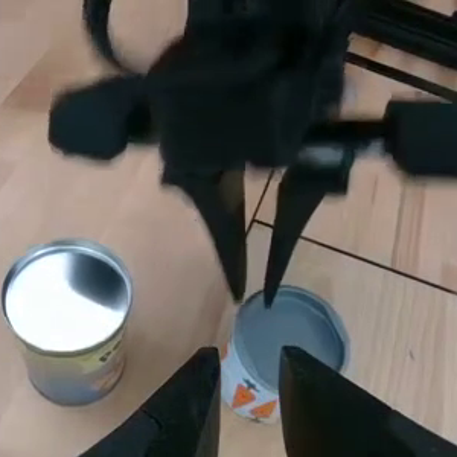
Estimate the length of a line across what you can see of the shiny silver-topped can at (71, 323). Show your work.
True span ≈ 5.9 cm
Edges: (8, 323), (127, 323)
Span in pixels = 127 − 8 = 119 px
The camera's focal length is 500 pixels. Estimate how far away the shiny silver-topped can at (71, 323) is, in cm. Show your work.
Distance = focal length × true span / span in pixels = 500 × 5.9 / 119 = 24.8 cm
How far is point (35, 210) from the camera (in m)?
0.397
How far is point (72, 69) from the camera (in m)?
0.486
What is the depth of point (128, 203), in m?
0.416
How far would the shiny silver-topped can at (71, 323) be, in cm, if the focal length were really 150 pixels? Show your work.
Distance = focal length × true span / span in pixels = 150 × 5.9 / 119 = 7.4 cm
